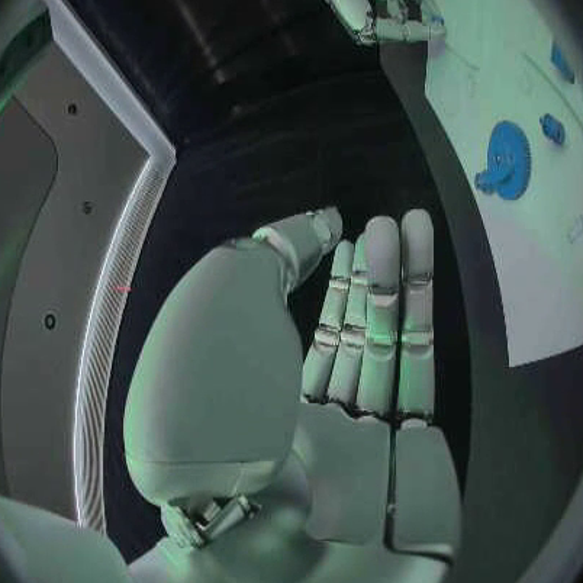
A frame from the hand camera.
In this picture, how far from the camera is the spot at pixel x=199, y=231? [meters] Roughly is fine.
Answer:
0.88
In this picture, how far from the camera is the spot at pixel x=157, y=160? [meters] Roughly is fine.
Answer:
1.22
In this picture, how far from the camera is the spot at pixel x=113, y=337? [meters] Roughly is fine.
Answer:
0.87
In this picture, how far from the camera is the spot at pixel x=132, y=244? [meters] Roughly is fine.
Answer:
1.04
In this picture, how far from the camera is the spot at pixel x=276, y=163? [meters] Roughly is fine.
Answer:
0.83
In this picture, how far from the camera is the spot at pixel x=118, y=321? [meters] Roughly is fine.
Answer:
0.91
